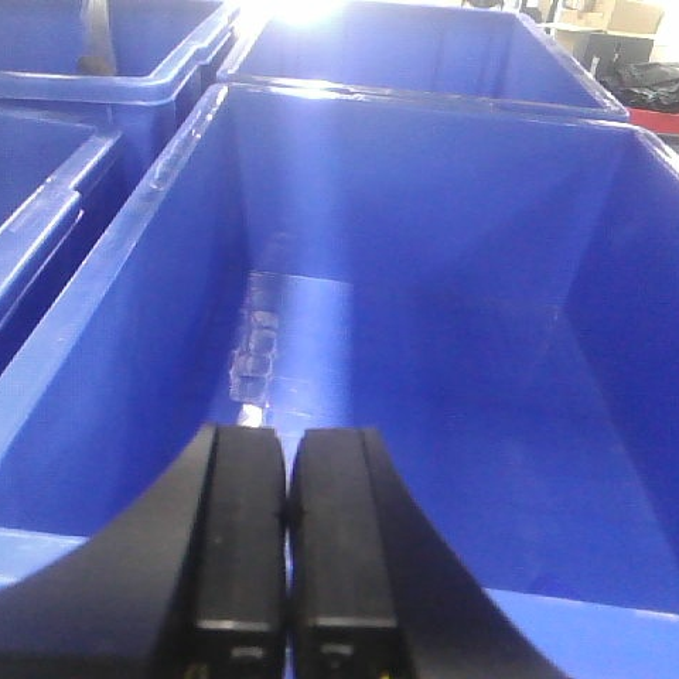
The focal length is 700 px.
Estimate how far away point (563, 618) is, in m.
0.178
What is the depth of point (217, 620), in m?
0.077
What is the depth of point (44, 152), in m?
0.481
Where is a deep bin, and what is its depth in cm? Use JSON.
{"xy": [473, 282], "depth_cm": 61.7}
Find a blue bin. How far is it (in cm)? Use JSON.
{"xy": [375, 48], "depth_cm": 93.2}
